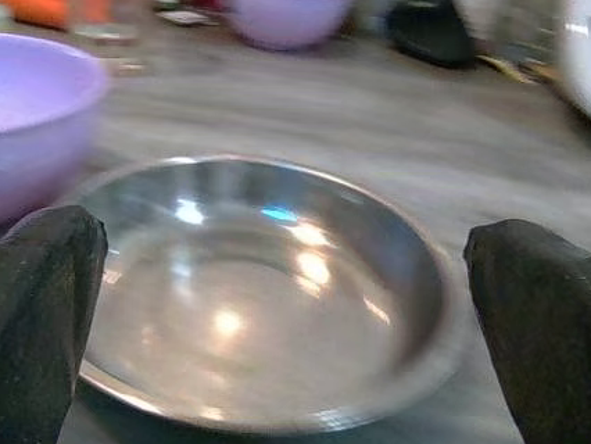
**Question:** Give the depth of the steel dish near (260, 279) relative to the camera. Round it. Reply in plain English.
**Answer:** Judging by eye, the steel dish near (260, 279) is 23 cm from the camera.

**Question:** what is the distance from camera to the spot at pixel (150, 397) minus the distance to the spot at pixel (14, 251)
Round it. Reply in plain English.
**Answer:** Along the depth axis, the spot at pixel (150, 397) lies beyond the spot at pixel (14, 251) by 7 cm.

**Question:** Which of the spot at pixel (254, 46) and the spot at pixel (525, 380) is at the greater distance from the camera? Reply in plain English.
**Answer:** Depth comparison of the spot at pixel (254, 46) and the spot at pixel (525, 380): the farther is the spot at pixel (254, 46).

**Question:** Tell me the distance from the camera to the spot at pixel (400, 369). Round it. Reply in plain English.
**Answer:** In this image, the depth of the spot at pixel (400, 369) is roughly 18 cm.

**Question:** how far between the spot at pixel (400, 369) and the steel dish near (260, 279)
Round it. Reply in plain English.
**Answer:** The real-world distance between the spot at pixel (400, 369) and the steel dish near (260, 279) is approximately 7 cm.

